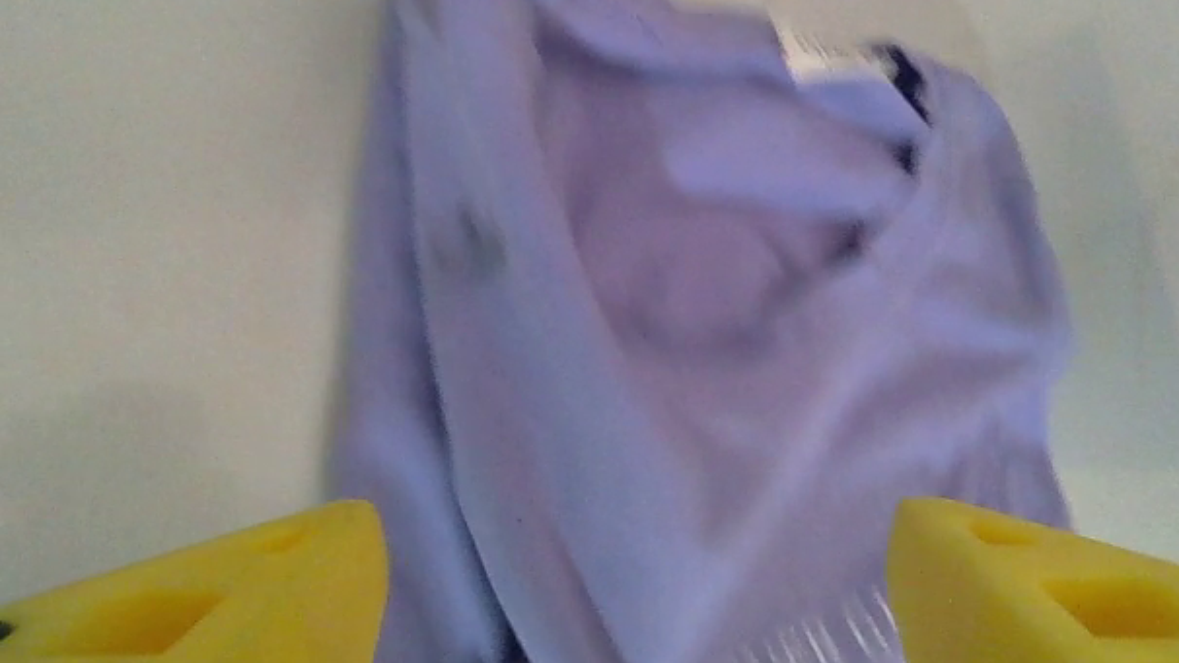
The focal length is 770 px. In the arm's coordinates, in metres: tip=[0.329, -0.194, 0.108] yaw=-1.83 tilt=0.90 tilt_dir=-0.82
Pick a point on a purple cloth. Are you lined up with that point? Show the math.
Purple cloth: pixel (676, 327)
Spot straight below the gripper: (424, 514)
Offset right in the image ≈ 0.060 m
Offset up in the image ≈ 0.044 m
Image right, in the arm's axes = (cos(yaw), sin(yaw)) = (cos(-1.83), sin(-1.83)) = (-0.256, -0.967)
Image up, in the arm's axes = (-sin(yaw), cos(yaw)) = (0.967, -0.256)
Move = offset right × image right + offset up × image up = 0.060 × (-0.256, -0.967) + 0.044 × (0.967, -0.256) = (0.027, -0.069) m
Goal = tip + move = (0.329, -0.194) + (0.027, -0.069) = (0.356, -0.263) m
Distance to move = √(0.027² + (-0.069)²) = 0.074 m
Lined up (within 0.02 m)? 0.074 ≥ 0.02, so no
